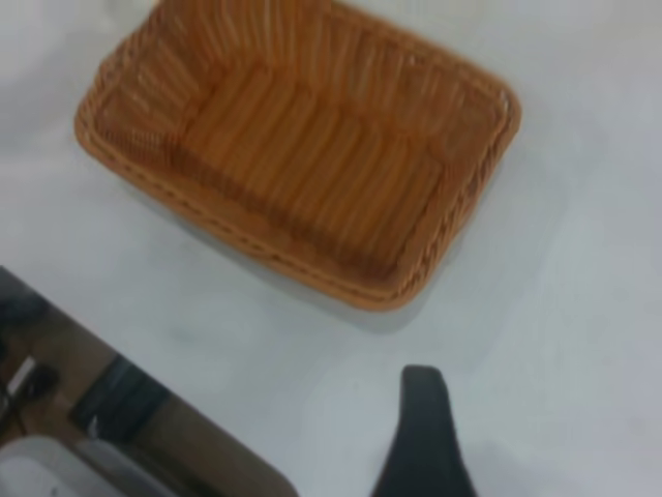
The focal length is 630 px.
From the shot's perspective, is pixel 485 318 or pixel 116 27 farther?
pixel 116 27

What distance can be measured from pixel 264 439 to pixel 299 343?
8.0 cm

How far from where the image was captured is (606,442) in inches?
18.98

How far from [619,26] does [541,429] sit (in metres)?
0.364

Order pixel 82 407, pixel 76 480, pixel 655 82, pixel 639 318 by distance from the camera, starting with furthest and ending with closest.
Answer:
1. pixel 82 407
2. pixel 76 480
3. pixel 655 82
4. pixel 639 318

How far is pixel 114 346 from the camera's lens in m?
0.530

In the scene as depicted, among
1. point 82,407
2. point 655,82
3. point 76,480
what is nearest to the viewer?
point 655,82

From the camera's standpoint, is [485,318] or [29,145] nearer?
[485,318]

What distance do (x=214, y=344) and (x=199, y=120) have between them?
0.199 meters

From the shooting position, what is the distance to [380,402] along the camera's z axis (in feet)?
1.645

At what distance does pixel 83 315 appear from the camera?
538mm

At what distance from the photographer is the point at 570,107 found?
55.6cm

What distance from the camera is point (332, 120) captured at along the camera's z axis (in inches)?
21.85

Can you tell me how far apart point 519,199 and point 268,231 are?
8.48 inches

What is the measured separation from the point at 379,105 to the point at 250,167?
12.3cm

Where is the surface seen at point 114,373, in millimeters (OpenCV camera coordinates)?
(-453, 257, 1359)

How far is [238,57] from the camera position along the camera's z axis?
1.871 ft

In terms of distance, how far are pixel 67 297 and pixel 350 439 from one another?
268 millimetres

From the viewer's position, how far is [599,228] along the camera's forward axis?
52.6 cm

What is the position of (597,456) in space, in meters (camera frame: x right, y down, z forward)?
(0.205, 0.153, 0.480)

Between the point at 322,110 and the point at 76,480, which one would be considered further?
the point at 76,480

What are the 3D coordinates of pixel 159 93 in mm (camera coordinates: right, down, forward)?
(-139, -134, 533)

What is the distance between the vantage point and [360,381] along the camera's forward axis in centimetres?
50.7
